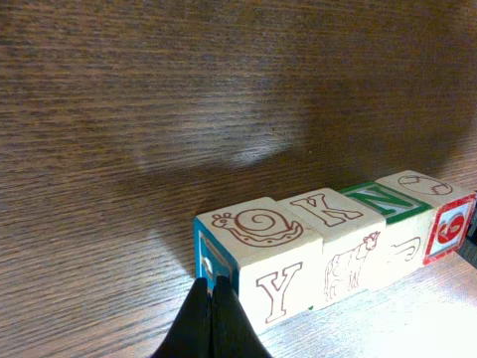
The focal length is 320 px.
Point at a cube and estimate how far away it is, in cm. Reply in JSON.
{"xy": [256, 244], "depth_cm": 9.5}
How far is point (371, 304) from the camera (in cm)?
19.3
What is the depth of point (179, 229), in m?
0.111
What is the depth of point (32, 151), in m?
0.083
